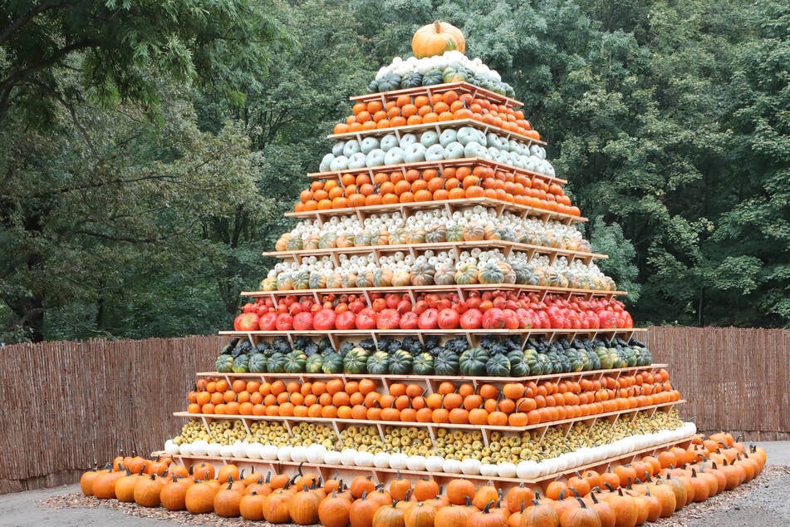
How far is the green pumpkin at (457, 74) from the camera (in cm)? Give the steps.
Opposite edges: (442, 76), (471, 74)
Actual span ≈ 36.2 cm
Span in pixels = sqrt((471 - 442)^2 + (76 - 74)^2) = 29 px
Focal length ≈ 940 px
Depth = focal length * actual span / span in pixels = 940 * 36.2 / 29 = 1173.4 cm
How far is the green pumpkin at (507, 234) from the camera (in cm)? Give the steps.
Opposite edges: (496, 232), (519, 236)
Actual span ≈ 25.5 cm
Span in pixels = sqrt((519 - 496)^2 + (236 - 232)^2) = 23 px
Depth = focal length * actual span / span in pixels = 940 * 25.5 / 23 = 1042.2 cm
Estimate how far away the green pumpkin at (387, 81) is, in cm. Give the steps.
Opposite edges: (376, 81), (401, 81)
Actual span ≈ 32.0 cm
Span in pixels = 401 - 376 = 25 px
Depth = focal length * actual span / span in pixels = 940 * 32.0 / 25 = 1203.2 cm
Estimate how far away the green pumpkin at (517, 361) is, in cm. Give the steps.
Opposite edges: (518, 349), (518, 376)
Actual span ≈ 27.2 cm
Span in pixels = 376 - 349 = 27 px
Depth = focal length * actual span / span in pixels = 940 * 27.2 / 27 = 947.0 cm
